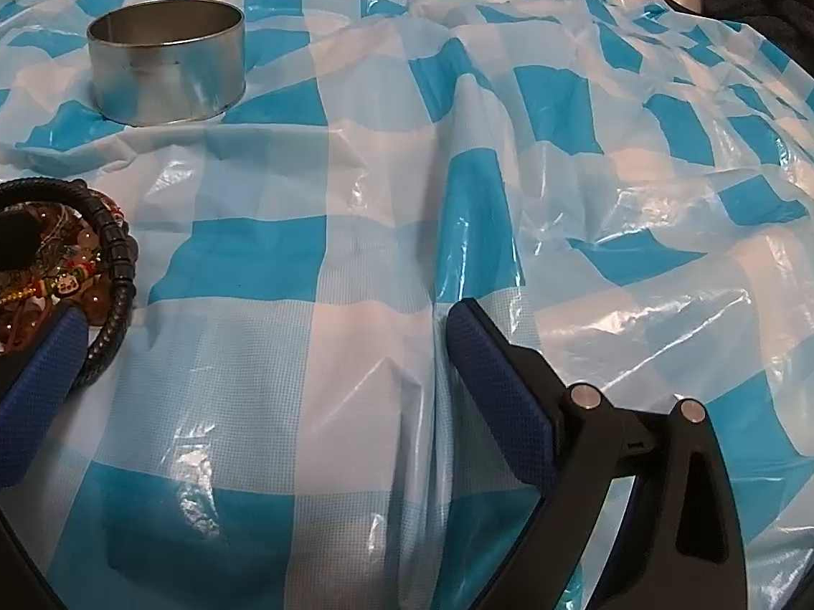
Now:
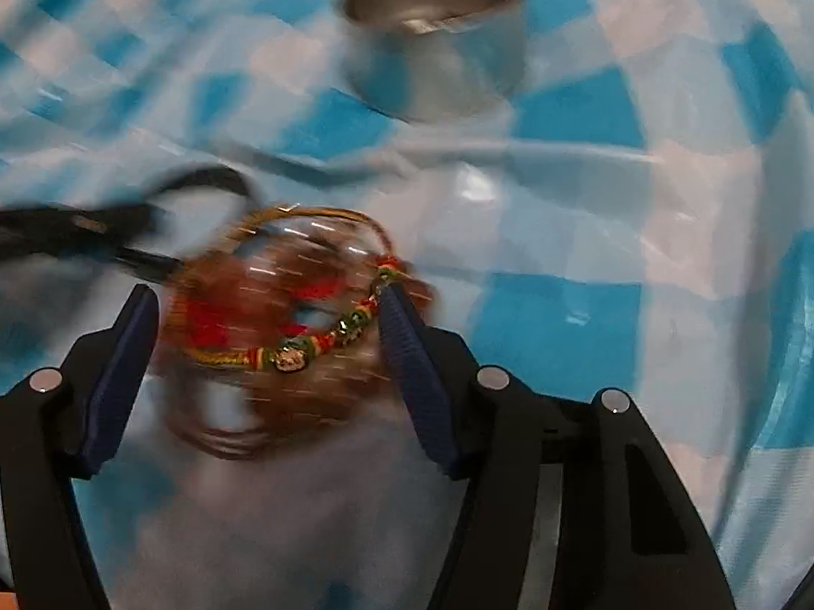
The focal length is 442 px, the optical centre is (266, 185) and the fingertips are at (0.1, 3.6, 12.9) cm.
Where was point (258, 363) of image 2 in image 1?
out of view
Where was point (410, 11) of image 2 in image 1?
[145, 39]
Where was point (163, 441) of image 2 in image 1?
out of view
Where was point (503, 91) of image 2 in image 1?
[221, 106]
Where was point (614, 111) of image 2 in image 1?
[304, 106]
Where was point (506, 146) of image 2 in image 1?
[204, 128]
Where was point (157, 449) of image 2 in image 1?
out of view
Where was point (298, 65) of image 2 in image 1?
[54, 89]
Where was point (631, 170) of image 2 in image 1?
[313, 141]
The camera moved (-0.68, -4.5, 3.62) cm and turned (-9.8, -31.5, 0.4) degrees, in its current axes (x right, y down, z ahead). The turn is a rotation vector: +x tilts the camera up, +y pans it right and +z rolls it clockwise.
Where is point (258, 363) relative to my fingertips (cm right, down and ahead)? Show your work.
Same point in image 1: out of view, so can't triangulate
Depth ≈ 12.3 cm
Right of the camera ≈ -0.2 cm
Down from the camera ≈ 5.3 cm
Offset = (right, down, depth) - fingertips = (-0.2, 5.3, 12.3) - (0.1, 3.6, 12.9) = (-0.3, 1.7, -0.6) cm
Would closing now pinch that exact spot? maybe
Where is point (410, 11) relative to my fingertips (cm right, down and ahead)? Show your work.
Same point in image 1: (145, 39)
Lens distortion: too large to triangulate
Depth ≈ 23.5 cm
Right of the camera ≈ 8.4 cm
Down from the camera ≈ -10.2 cm
Offset = (right, down, depth) - fingertips = (8.4, -10.2, 23.5) - (0.1, 3.6, 12.9) = (8.3, -13.8, 10.6) cm
Would closing now pinch that exact spot? no
